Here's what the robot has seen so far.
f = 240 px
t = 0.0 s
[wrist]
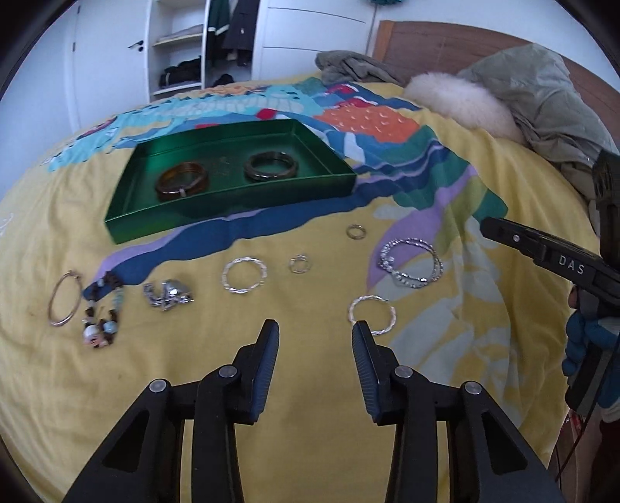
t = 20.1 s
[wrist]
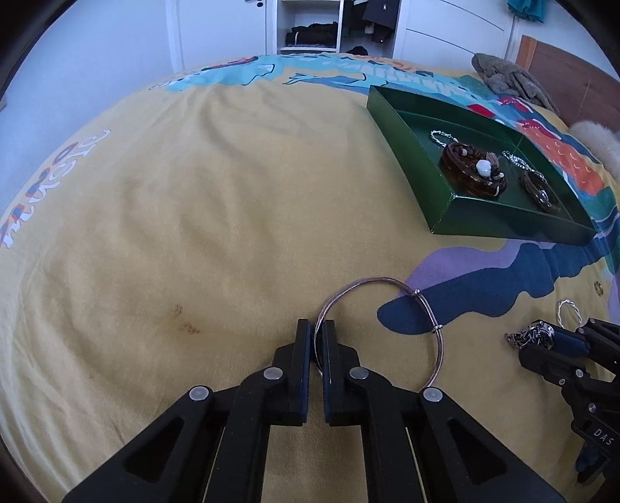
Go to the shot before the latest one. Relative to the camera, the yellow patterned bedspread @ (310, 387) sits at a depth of 14.7 cm.
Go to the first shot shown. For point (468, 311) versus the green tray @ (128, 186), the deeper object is the green tray @ (128, 186).
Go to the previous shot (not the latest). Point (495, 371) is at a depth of 15.2 cm.
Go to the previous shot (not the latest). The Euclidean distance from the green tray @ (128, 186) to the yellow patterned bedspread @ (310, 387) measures 33.9 cm.
